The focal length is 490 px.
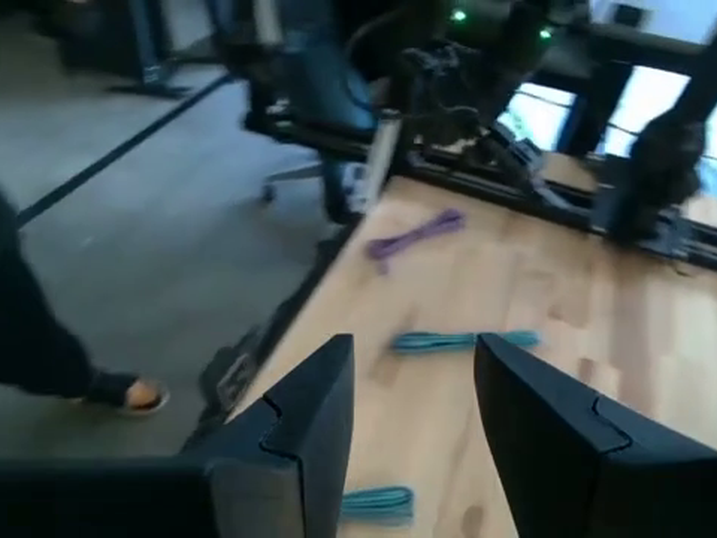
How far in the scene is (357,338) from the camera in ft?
1.826

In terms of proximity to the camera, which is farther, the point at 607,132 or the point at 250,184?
the point at 250,184

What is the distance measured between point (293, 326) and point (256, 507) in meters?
0.527

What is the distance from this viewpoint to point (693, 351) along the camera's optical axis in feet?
1.816

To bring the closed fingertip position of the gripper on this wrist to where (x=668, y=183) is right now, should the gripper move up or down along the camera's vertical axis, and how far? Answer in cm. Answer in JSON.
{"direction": "up", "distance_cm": 12.8}

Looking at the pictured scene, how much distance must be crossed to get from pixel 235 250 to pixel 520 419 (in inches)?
71.54

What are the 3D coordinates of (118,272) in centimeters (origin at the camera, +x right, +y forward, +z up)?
(-85.3, 174.6, -1.4)

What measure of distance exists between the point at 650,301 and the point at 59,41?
10.507 ft

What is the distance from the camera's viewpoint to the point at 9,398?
1.411 meters

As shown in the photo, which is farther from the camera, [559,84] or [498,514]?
[559,84]

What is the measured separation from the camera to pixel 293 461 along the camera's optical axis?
5.8 cm

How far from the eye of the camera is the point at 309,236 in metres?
1.880

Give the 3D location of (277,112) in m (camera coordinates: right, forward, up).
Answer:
(-0.137, 0.823, 0.264)

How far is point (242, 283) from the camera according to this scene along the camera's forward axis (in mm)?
1719

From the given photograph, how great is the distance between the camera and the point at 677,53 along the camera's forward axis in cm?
81.8

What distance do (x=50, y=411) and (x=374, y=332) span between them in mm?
1261

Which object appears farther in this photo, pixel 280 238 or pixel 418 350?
pixel 280 238

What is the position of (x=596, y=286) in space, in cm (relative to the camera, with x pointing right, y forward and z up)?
(31.2, 62.0, -2.3)

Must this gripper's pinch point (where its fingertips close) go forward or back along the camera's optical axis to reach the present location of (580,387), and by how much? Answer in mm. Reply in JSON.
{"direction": "back", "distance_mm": 33}

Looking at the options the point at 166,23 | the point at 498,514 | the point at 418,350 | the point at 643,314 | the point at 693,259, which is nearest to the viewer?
the point at 498,514

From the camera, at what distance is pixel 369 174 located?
0.706 m

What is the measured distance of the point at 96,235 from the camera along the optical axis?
6.151 ft

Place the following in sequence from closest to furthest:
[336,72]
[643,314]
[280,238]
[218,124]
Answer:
1. [643,314]
2. [336,72]
3. [280,238]
4. [218,124]

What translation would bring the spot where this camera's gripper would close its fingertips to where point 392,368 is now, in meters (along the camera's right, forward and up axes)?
(0.023, 0.422, -0.091)

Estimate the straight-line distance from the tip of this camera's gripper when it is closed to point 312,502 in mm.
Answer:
49

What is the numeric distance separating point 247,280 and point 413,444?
134.2cm

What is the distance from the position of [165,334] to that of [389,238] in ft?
3.767
